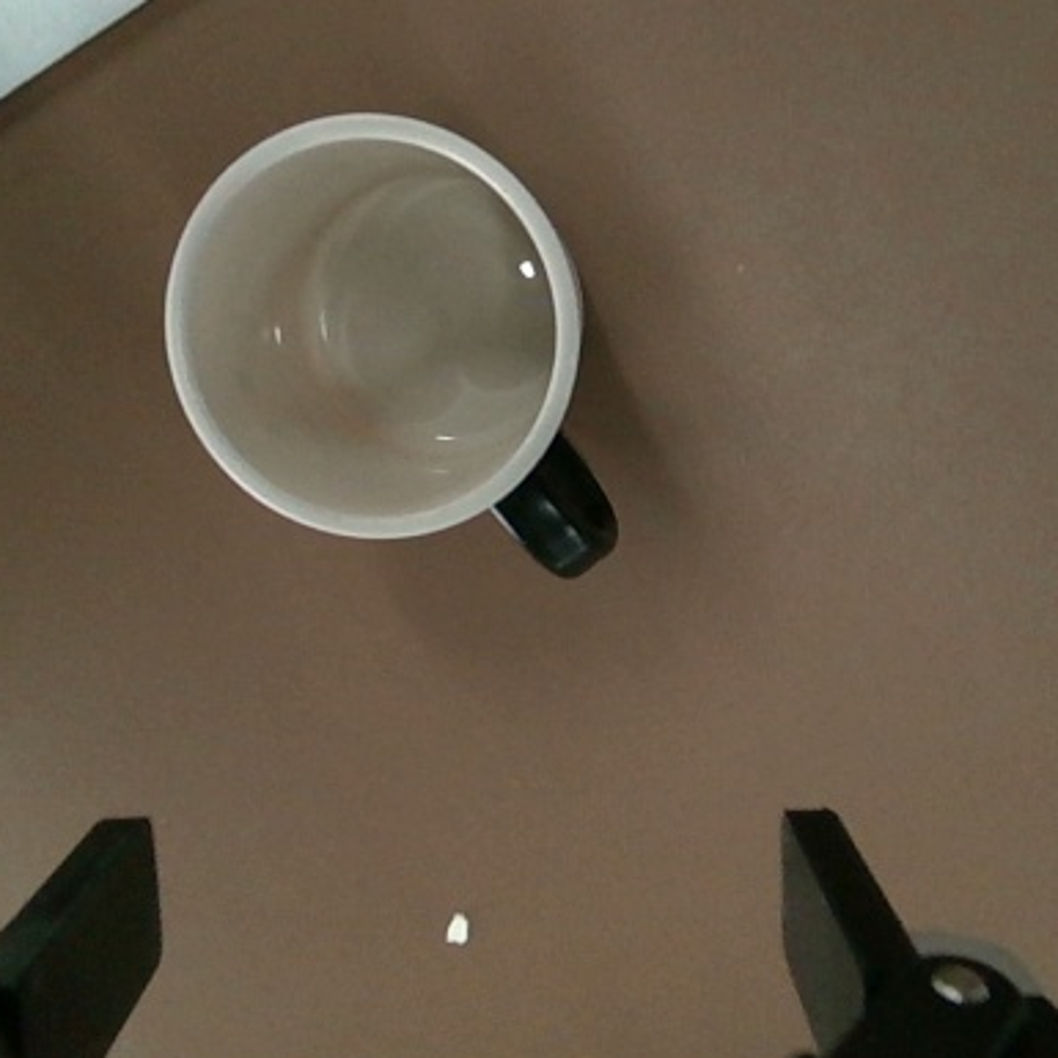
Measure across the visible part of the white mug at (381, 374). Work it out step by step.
Physical size ≈ 9.7 cm
Endpoints: (342, 115), (406, 536)
Size in the image = √((406 - 342)² + (536 - 115)²) = 426 px
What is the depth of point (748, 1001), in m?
0.34
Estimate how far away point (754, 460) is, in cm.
31.9
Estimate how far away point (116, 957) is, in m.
0.14
